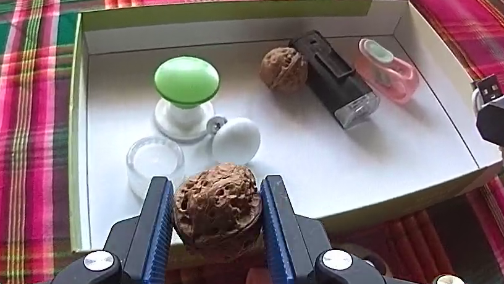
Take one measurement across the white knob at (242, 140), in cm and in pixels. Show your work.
Physical size ≈ 2.4 cm
Endpoints: (212, 138), (260, 142)
Size in the image = √((260 - 212)² + (142 - 138)²) = 48 px
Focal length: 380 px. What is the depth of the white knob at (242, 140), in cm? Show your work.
Distance = focal length × physical size / size in the image = 380 × 2.4 / 48 = 19.0 cm
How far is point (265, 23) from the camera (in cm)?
25.2
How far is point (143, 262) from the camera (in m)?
0.079
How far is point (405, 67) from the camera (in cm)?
23.2
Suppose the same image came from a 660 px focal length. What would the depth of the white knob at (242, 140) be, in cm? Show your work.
Distance = focal length × physical size / size in the image = 660 × 2.4 / 48 = 33.0 cm
